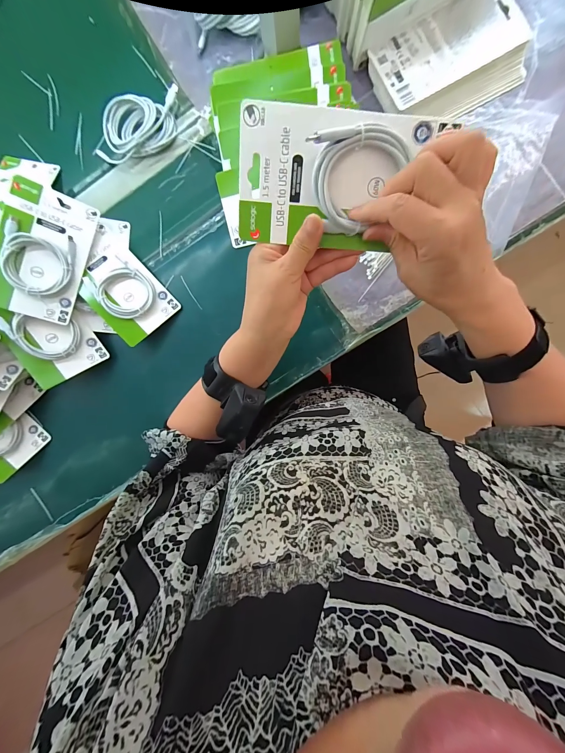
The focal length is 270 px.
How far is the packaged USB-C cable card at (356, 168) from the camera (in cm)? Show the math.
Edges: (241, 106), (460, 127)
Real size ~ 18.6 cm
Apparent size = sqrt((460 - 241)**2 + (127 - 106)**2) = 220 px
Distance from the camera = focal length * real size / apparent size = 270 * 18.6 / 220 = 22.8 cm
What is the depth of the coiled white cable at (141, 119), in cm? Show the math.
Edges: (101, 125), (177, 125)
Real size ~ 11.9 cm
Apparent size = 177 - 101 = 76 px
Distance from the camera = focal length * real size / apparent size = 270 * 11.9 / 76 = 42.3 cm
